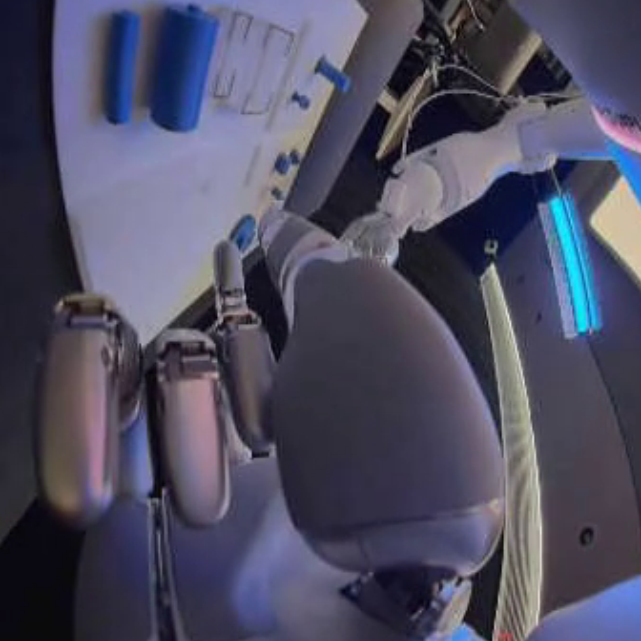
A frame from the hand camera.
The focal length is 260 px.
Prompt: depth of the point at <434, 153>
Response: The camera is 39.2 cm from the point at <434, 153>.

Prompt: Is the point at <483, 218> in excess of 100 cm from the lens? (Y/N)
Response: Y

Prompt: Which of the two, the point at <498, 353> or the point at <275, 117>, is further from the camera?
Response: the point at <498, 353>

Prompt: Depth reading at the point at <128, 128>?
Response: About 11.4 cm.

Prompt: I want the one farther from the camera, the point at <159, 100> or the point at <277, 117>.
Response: The farther one is the point at <277, 117>.

